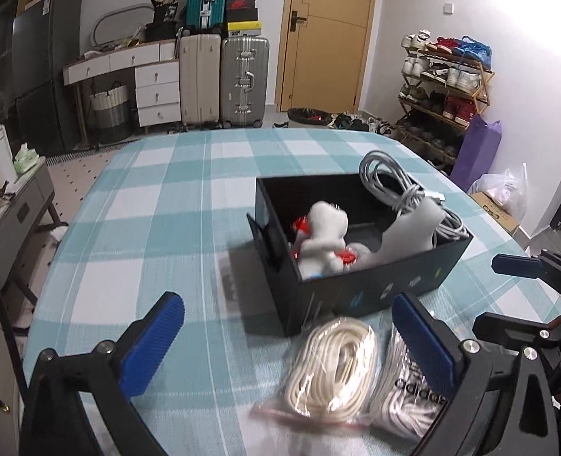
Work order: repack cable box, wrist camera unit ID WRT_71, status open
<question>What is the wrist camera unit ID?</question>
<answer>WRT_71</answer>
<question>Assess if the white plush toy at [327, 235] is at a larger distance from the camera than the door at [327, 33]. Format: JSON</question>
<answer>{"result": false}</answer>
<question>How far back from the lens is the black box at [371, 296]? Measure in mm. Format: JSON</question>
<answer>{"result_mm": 176}</answer>
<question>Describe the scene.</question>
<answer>A table with a blue and white checked covering holds an open black box with a white figure and a coiled grey cable in it, and two clear bags of pale cord lie in front. Dark gripper fingers with blue pads reach in from the lower edge and the right side. Behind the table are suitcases, a white desk with drawers, a brown door and a rack of shoes.</answer>
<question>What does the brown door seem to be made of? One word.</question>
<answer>Wood</answer>
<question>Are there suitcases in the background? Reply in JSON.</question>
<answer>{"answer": "yes"}</answer>
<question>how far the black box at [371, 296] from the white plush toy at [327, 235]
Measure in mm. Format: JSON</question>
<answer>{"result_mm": 59}</answer>
